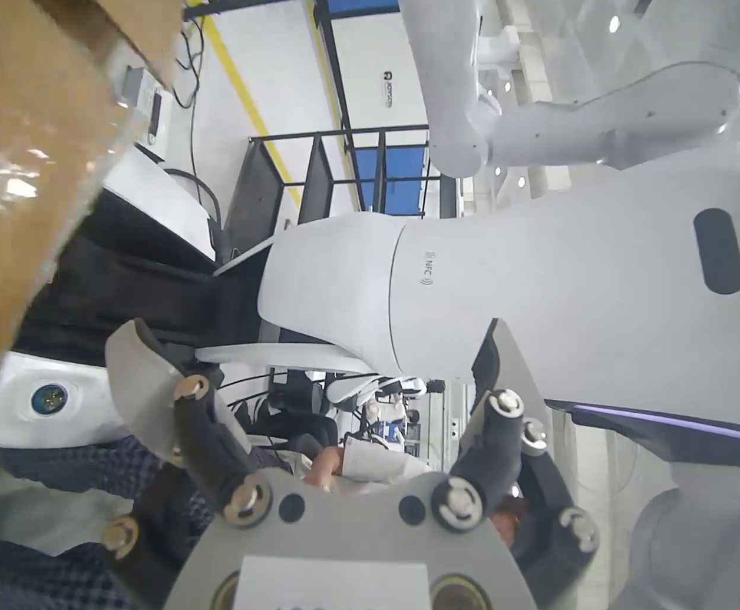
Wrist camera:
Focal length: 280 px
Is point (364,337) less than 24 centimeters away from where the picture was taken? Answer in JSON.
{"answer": false}
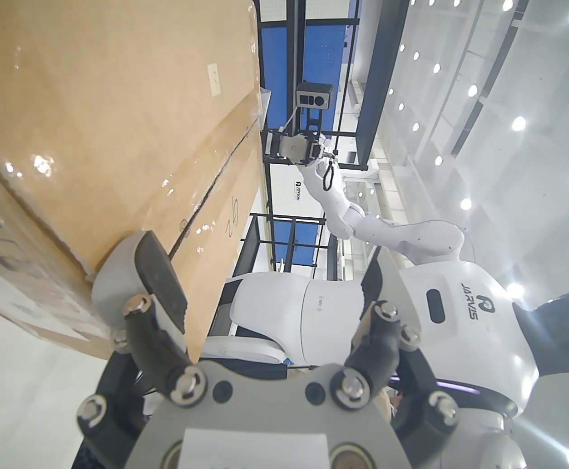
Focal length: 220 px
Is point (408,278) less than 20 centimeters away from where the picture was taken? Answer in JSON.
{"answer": false}
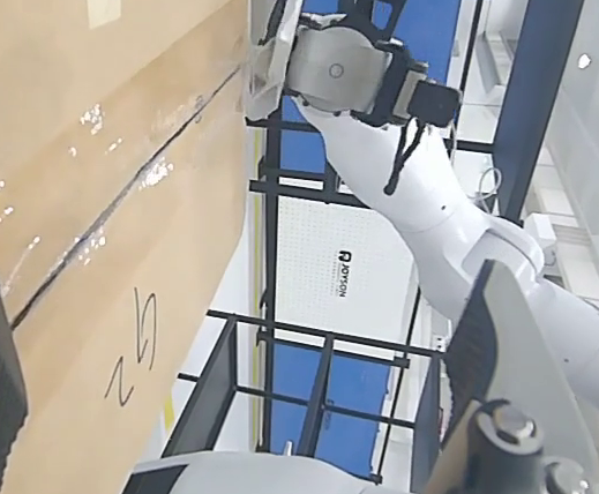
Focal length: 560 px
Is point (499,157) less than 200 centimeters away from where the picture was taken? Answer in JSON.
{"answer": true}
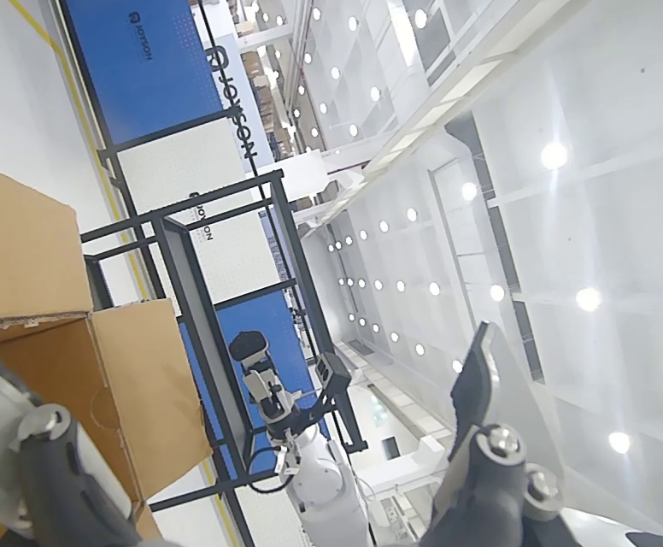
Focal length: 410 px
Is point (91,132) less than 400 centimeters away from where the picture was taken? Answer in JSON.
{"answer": true}
